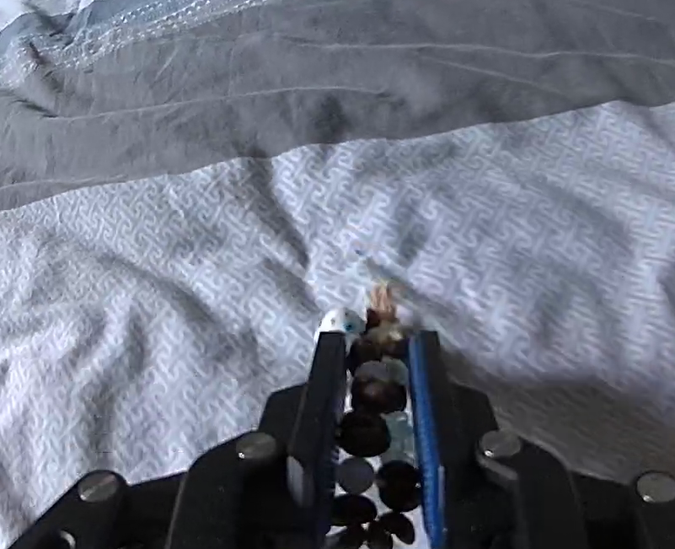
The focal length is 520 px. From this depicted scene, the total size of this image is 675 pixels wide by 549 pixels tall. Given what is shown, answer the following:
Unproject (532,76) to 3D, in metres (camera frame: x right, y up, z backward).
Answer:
(0.091, 0.091, -0.216)

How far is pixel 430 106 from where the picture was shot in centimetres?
21.0

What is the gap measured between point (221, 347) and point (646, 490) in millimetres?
129

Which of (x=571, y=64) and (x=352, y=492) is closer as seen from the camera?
(x=352, y=492)

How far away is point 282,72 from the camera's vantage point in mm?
238

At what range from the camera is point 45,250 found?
19.5 cm

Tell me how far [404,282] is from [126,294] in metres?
0.099

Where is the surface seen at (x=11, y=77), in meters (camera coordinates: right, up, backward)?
(-0.244, 0.134, -0.305)

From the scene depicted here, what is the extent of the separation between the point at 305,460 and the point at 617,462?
100 millimetres

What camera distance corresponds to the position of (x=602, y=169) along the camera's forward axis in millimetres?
182

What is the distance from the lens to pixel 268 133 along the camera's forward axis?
21.2 cm

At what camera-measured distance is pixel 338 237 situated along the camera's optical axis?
181mm

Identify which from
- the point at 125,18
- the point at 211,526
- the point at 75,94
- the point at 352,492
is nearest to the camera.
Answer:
the point at 211,526

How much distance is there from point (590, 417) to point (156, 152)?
0.659 ft

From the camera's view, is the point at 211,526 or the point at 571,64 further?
the point at 571,64

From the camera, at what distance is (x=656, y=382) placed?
13.6 cm

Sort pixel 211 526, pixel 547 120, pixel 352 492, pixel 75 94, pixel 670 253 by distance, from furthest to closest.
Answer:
pixel 75 94 → pixel 547 120 → pixel 670 253 → pixel 352 492 → pixel 211 526

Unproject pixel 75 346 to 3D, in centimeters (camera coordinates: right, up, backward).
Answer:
(-9.3, -2.7, -16.6)

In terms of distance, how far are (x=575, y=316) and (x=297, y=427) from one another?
107mm

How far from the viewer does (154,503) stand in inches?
2.82

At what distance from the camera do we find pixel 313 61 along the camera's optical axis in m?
0.241

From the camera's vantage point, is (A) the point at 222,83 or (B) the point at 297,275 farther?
(A) the point at 222,83

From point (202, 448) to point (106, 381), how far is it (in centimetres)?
4.2
